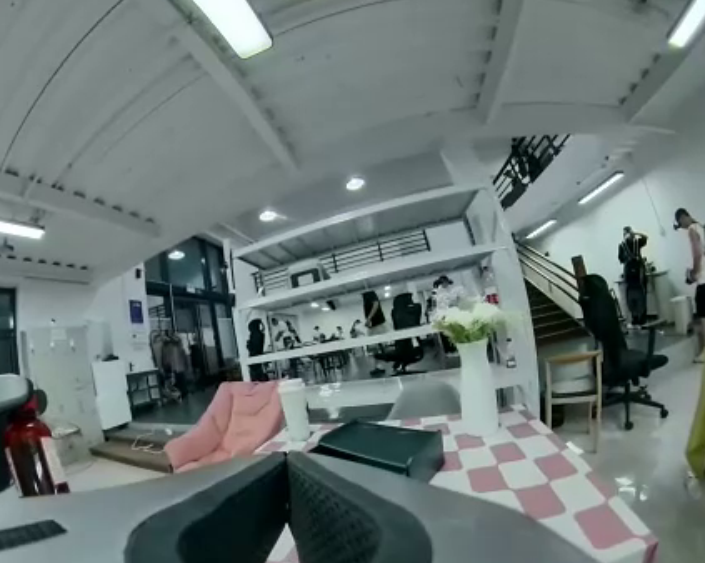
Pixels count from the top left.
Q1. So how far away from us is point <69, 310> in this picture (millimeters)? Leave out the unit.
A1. 2273

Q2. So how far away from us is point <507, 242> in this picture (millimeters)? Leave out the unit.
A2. 1578

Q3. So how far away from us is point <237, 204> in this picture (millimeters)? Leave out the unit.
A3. 2647

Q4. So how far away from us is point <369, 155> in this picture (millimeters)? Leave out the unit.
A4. 2543

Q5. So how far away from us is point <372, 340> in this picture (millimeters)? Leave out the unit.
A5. 1609

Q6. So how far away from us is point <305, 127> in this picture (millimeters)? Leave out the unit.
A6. 2151

